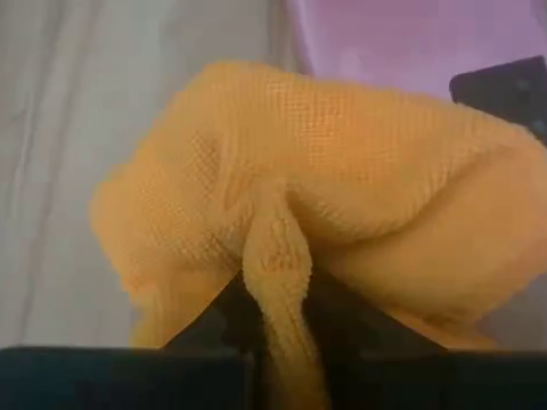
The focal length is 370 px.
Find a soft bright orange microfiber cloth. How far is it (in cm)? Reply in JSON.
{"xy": [295, 172], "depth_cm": 9.2}
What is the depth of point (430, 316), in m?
0.090
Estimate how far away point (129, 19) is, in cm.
11.9
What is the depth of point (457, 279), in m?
0.086
